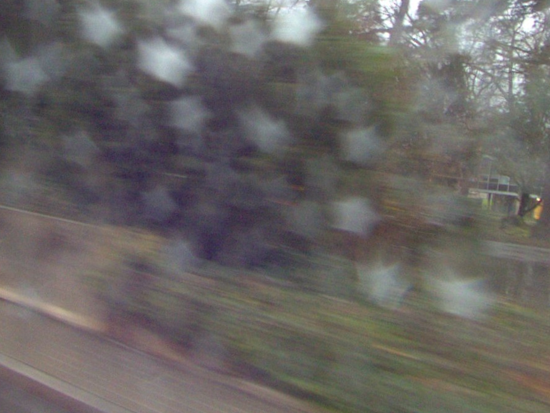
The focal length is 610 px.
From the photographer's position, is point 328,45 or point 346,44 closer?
point 328,45

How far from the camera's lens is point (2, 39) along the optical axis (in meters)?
9.63

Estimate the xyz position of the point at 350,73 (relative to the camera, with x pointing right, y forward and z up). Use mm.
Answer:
(731, 6179, 1265)

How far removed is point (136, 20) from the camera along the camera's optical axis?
5.77 metres

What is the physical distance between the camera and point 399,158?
710 centimetres

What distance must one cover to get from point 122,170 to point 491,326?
3997 mm

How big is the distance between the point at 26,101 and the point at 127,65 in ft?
11.9

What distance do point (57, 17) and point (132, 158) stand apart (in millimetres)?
4424

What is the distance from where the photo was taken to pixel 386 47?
658 centimetres

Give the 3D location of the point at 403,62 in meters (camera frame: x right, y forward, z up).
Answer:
(1.45, 7.22, 1.59)

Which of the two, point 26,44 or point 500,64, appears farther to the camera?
point 26,44

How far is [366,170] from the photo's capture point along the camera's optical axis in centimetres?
627

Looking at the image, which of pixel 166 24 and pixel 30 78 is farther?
pixel 30 78

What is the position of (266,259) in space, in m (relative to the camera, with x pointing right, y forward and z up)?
(-0.09, 6.19, -0.51)

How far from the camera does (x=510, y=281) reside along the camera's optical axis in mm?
8066

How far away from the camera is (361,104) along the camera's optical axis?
5999 millimetres

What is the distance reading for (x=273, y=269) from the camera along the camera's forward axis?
19.4ft

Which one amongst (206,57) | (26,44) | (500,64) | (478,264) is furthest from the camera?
(26,44)

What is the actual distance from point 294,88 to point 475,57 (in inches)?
131

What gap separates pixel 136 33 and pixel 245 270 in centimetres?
260

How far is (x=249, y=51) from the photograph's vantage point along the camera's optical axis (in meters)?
5.64

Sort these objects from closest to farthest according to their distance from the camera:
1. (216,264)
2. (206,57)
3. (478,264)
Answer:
(206,57) → (216,264) → (478,264)

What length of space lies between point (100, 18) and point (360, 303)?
4183mm
